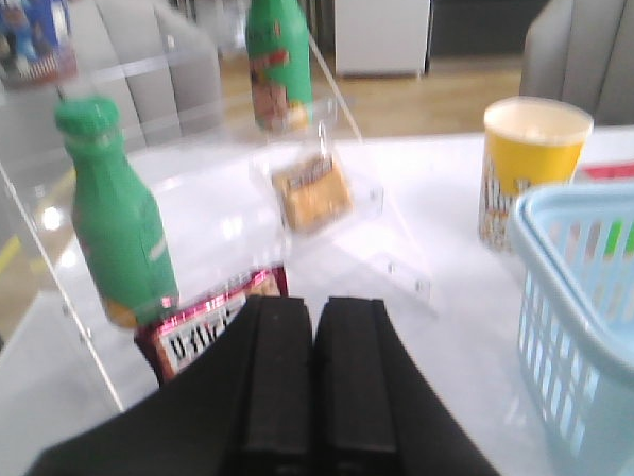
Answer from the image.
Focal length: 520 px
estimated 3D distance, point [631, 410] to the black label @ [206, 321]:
31.8 centimetres
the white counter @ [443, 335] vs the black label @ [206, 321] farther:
the white counter
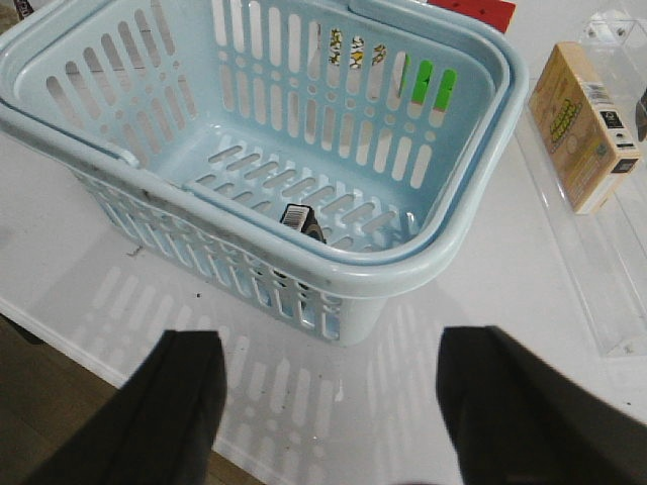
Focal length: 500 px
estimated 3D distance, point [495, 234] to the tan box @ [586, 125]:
12.7 centimetres
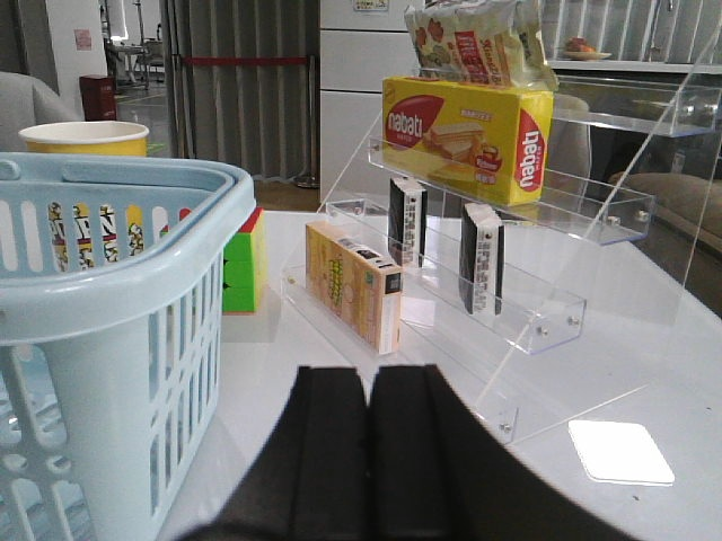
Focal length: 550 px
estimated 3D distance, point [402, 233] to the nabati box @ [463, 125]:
10.9 centimetres
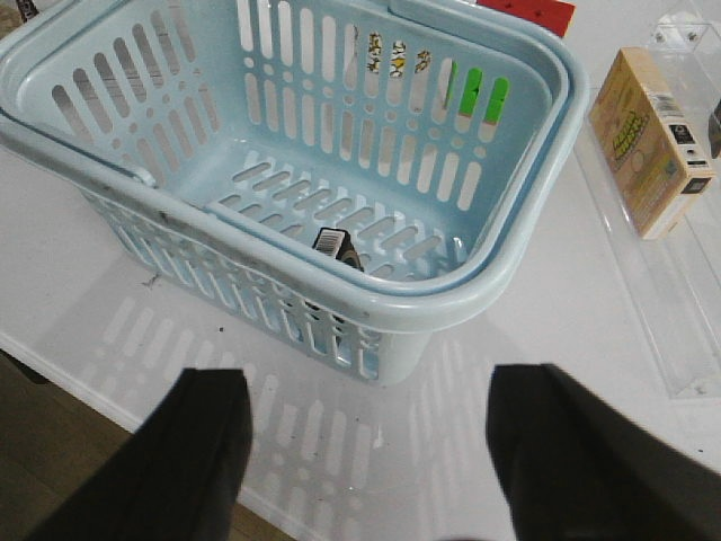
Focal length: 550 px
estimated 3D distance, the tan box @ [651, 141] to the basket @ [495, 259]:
29.3 centimetres
